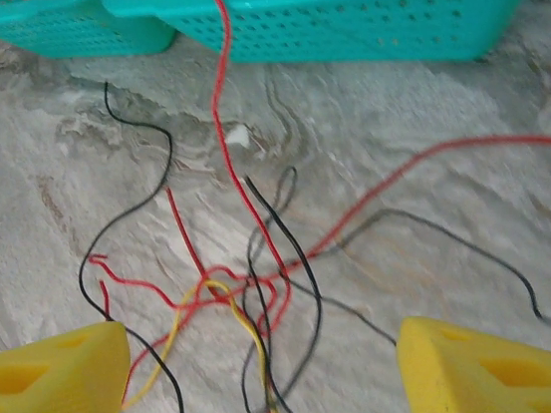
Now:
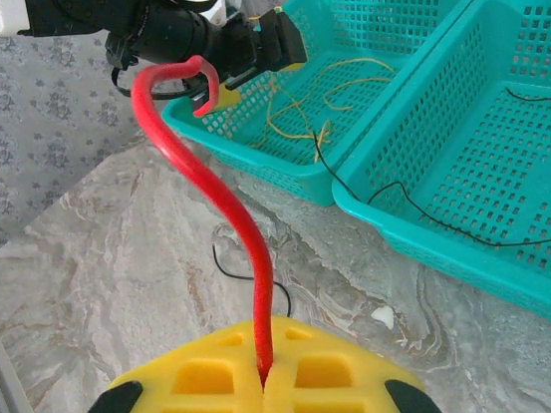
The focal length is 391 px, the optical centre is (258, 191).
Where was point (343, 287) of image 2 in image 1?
[192, 127]
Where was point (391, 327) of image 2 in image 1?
[247, 145]
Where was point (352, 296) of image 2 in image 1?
[203, 132]
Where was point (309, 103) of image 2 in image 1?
out of view
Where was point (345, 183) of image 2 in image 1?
out of view
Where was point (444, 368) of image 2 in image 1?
[307, 161]
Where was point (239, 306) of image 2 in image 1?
[95, 195]
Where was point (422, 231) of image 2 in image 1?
out of view
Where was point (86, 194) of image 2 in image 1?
out of view
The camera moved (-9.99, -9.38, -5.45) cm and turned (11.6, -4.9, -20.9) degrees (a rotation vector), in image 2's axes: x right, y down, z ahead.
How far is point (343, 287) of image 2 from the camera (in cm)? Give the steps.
Same point in image 1: (192, 127)
Lens distortion: small
Without the rotation = (192, 127) rotated by (-11.6, 4.9, 20.9) degrees = (238, 192)
Disparity in x = 238 - 343 = -105 px
Pixels from centre = 238 - 258 = -20 px
Depth = (focal length * move right - pixels from centre * move ahead) / disparity = (391 * (-9.99) - (-20) * (-5.45)) / (-105) = (-3906.09 - 109) / (-105) = -4015.09 / (-105) = 38.2 cm
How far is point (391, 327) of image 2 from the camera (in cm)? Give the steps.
Same point in image 1: (247, 145)
Lens distortion: small
Without the rotation = (247, 145) rotated by (-11.6, 4.9, 20.9) degrees = (283, 228)
Disparity in x = 283 - 391 = -108 px
Pixels from centre = 283 - 258 = 25 px
Depth = (focal length * move right - pixels from centre * move ahead) / disparity = (391 * (-9.99) - 25 * (-5.45)) / (-108) = (-3906.09 - (-136.25)) / (-108) = -3769.84 / (-108) = 34.9 cm
